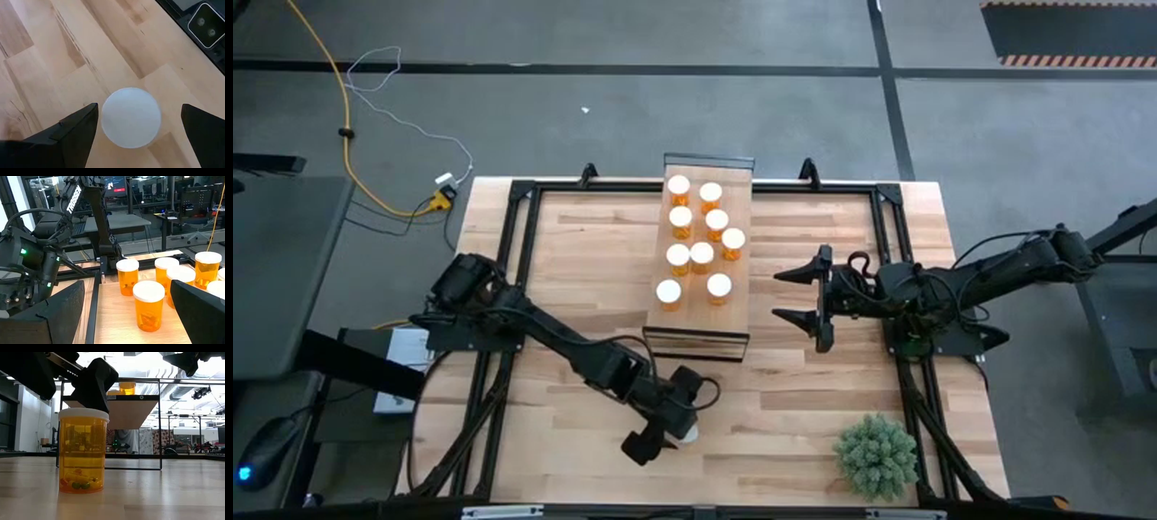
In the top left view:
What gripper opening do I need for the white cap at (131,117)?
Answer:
0.044 m
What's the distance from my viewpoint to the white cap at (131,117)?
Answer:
0.109 m
